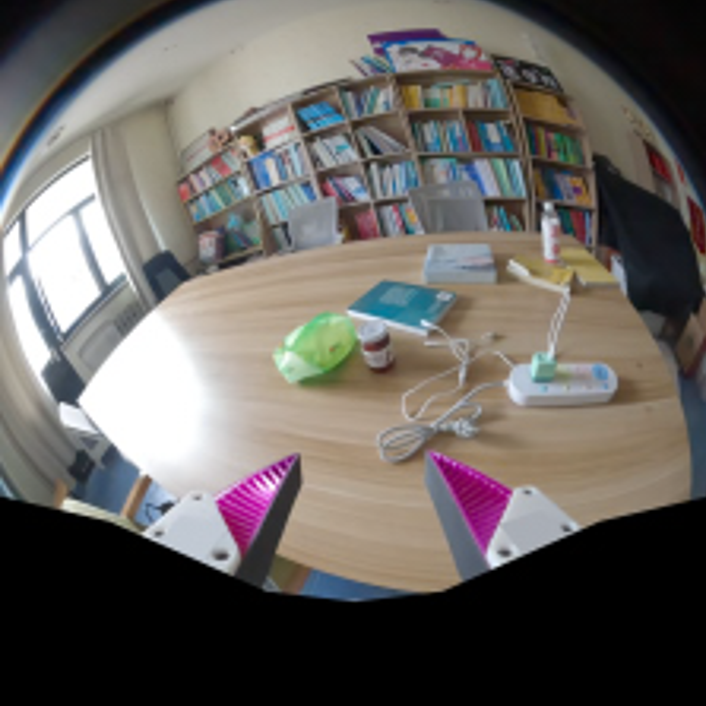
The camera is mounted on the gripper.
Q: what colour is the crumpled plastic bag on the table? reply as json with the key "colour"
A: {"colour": "green"}
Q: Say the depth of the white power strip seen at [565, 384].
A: around 35.4 centimetres
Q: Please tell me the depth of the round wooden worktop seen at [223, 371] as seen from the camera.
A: around 68.3 centimetres
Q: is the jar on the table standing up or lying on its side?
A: standing upright
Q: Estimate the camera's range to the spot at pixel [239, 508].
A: around 9.4 centimetres
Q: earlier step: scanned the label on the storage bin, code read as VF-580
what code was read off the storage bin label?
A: VF-580
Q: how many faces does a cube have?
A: a cube has six faces.
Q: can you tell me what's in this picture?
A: a wooden table with books, a jar, a plastic bag, and a plugged-in power strip with cables sits in front of full bookshelves, with two gripper fingers in the foreground.
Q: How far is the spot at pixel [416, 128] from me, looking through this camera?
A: around 142.8 centimetres
